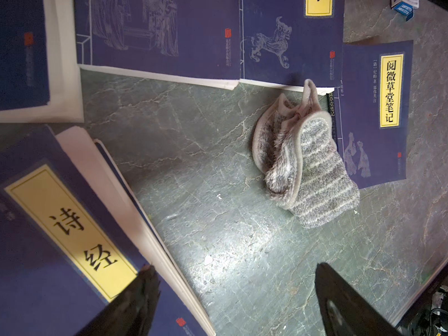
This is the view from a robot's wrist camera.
Suppose the lens faces north horizontally: is the book seen at (372, 95) more to the east or west of the image centre? Format: JSON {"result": "east"}
To slide the book seen at (372, 95) away from the centre of the photo, which side of it should you push on, right or left? Format: JSON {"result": "left"}
If the camera panned right, would the grey fluffy cloth seen at (310, 186)'s distance from the centre of the view grow? Format: JSON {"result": "no"}
